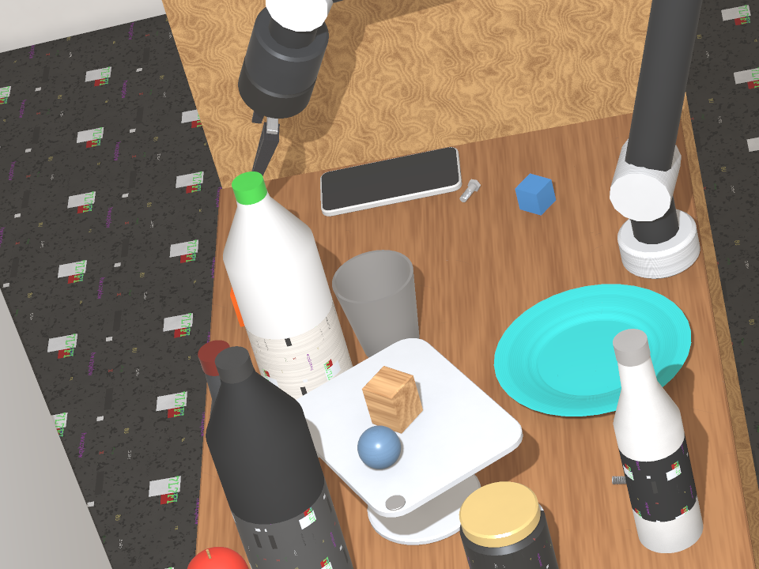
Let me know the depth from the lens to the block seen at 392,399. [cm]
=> 243 cm
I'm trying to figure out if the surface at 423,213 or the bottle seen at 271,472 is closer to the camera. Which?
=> The bottle seen at 271,472
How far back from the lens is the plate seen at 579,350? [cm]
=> 266 cm
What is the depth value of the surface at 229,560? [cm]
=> 246 cm
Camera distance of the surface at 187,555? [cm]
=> 392 cm
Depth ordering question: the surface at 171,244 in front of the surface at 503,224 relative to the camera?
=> No
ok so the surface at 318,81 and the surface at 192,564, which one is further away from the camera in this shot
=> The surface at 318,81
